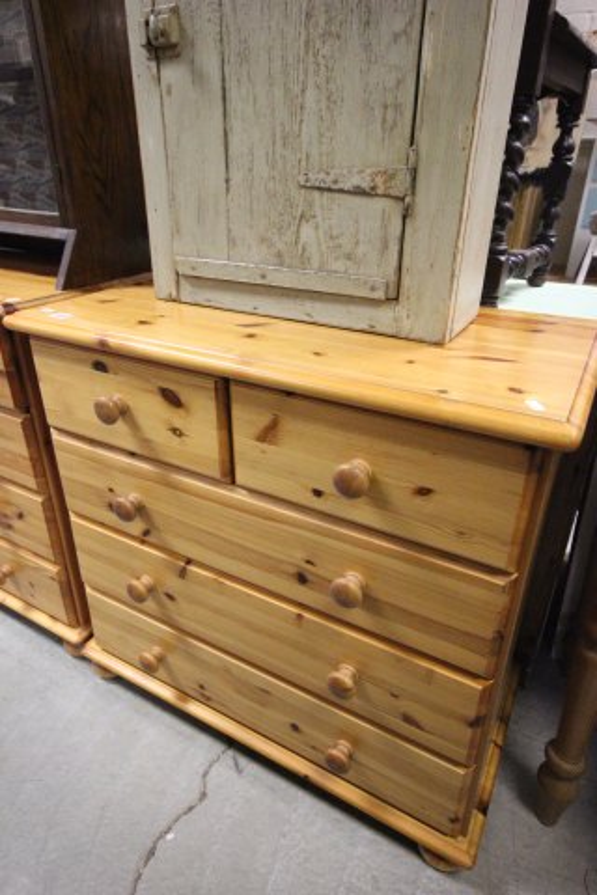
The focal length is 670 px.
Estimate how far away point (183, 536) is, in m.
1.135
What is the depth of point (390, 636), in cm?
97.9
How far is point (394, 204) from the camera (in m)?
0.939
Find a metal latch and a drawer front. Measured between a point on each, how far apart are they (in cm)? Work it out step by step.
Metal latch: at (364, 179), depth: about 94.3 cm
Drawer front: at (297, 554), depth: about 100.7 cm
Gap across the image: about 54.4 cm
Depth gap = 100.7 - 94.3 = 6.4 cm
Total distance = sqrt(gap across the image^2 + depth gap^2) = sqrt(54.4^2 + 6.4^2) = 54.8 cm
